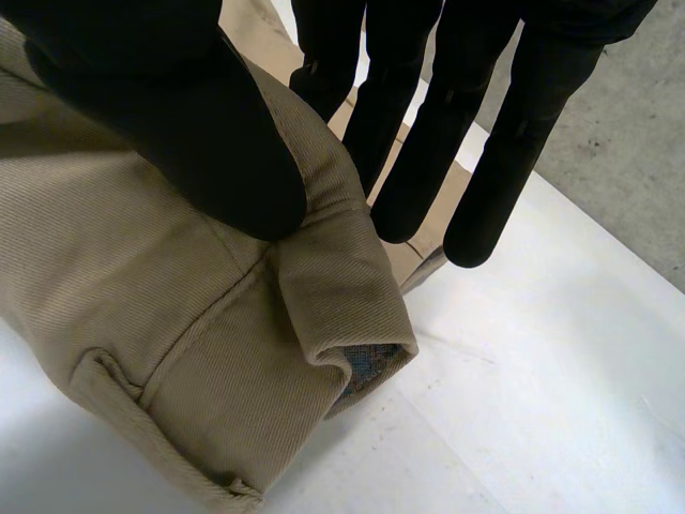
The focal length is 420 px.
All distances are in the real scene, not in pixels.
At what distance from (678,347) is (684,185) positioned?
0.845 feet

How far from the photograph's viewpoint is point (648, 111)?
53.7 cm

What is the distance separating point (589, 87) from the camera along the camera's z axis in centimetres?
56.7

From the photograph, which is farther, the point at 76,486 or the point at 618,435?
the point at 618,435

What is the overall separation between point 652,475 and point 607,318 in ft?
0.501

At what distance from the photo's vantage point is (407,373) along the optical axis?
7.74 inches

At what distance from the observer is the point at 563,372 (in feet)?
0.860

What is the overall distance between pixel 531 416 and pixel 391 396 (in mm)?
88

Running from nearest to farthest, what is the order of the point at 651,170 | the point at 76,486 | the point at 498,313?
the point at 76,486
the point at 498,313
the point at 651,170

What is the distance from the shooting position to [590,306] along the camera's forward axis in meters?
0.357

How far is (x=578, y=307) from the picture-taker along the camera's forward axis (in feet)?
1.124

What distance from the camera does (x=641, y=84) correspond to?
534 millimetres

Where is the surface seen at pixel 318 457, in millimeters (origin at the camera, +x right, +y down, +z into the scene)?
(-7, 72, 148)

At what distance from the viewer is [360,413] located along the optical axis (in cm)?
16.9

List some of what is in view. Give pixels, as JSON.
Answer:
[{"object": "fabric", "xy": [160, 322]}]

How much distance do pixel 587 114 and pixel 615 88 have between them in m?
0.043

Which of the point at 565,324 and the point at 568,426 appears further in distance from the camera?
the point at 565,324

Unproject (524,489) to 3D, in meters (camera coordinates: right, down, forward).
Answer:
(0.081, 0.103, 0.181)
